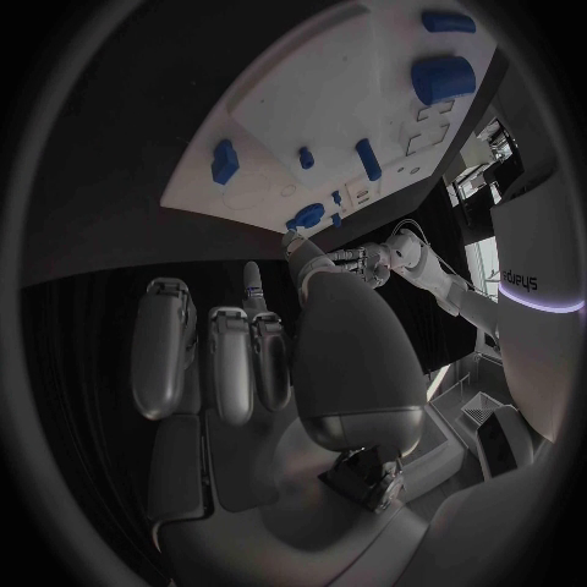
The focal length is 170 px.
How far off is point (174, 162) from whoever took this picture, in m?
approx. 0.107 m
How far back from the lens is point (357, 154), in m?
approx. 0.160 m
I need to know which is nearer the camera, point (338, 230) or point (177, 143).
point (177, 143)
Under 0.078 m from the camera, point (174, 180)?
no
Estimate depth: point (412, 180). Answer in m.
approx. 0.276 m
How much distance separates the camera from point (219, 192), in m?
approx. 0.166 m
